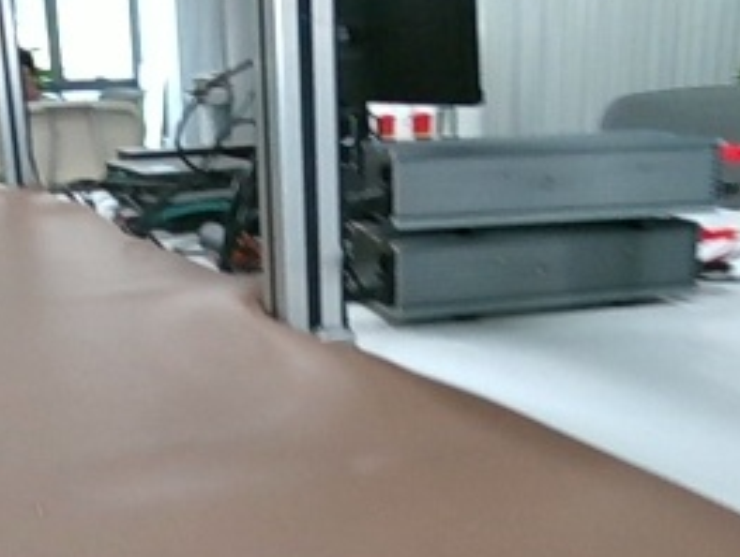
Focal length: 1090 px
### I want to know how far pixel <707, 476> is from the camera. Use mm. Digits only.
487

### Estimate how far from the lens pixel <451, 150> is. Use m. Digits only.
0.80

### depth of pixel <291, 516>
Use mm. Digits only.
420

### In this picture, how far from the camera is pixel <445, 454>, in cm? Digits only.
49

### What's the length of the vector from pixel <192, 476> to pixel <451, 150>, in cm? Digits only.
40

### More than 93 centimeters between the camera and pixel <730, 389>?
no

